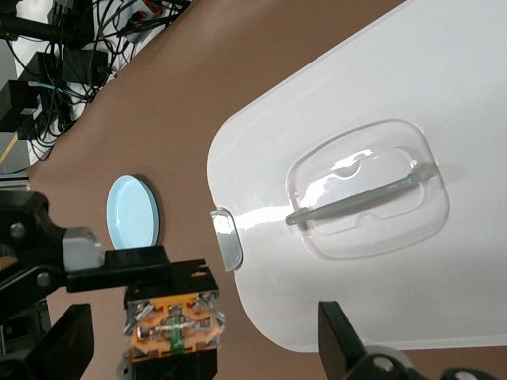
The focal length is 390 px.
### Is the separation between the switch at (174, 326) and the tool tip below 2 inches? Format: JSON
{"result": true}

